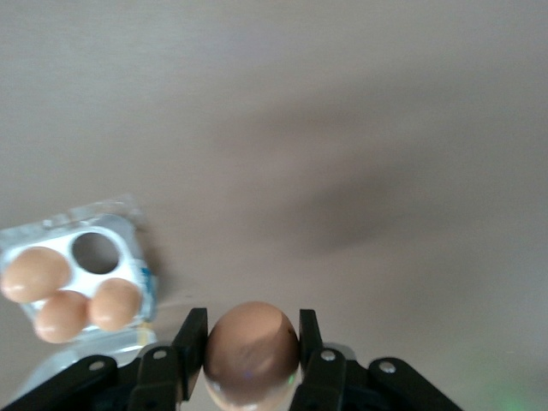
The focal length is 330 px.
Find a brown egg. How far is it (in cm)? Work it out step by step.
Location: (38, 271)
Opposite edges: (19, 255), (48, 295)
Size in pixels = √((48 - 19)² + (295 - 255)²) = 49 px
Actual size ≈ 3.8 cm
Depth = focal length · actual size / size in pixels = 330 · 3.8 / 49 = 25.6 cm
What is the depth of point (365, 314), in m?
0.36
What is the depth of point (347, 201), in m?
0.31
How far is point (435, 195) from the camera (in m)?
0.31
